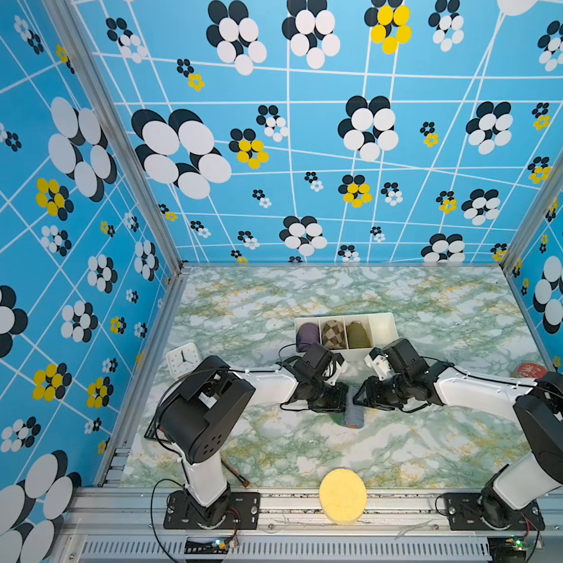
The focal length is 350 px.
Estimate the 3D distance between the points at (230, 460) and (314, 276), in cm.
62.5
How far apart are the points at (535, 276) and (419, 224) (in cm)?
39.0
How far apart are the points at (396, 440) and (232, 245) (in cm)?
81.6
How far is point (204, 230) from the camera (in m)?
1.153
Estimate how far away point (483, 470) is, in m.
0.806
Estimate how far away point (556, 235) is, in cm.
101.9
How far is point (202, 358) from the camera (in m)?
0.993
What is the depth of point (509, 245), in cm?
119.3
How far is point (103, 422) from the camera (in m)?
0.872
